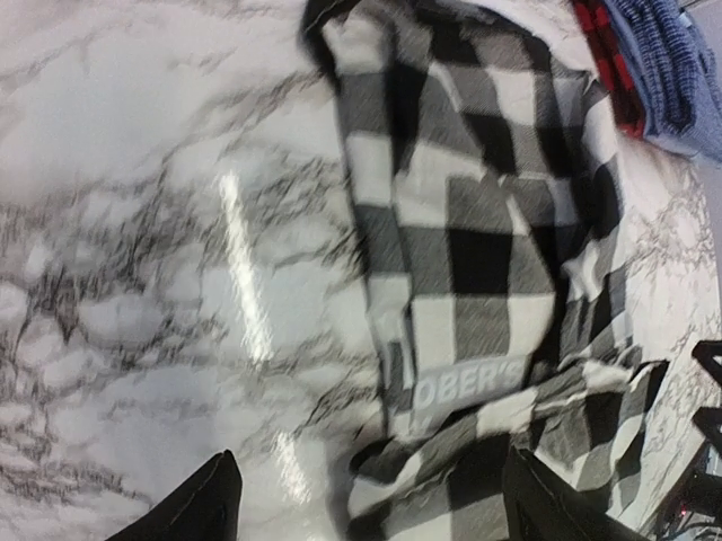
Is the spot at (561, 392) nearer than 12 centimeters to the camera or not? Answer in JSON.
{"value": false}
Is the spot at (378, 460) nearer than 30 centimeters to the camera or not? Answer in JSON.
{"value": true}
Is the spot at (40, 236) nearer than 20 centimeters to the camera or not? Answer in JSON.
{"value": true}
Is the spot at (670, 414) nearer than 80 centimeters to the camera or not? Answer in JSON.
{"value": true}
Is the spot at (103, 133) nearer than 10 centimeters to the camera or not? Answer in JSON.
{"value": false}
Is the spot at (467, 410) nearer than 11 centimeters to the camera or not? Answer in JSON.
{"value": false}
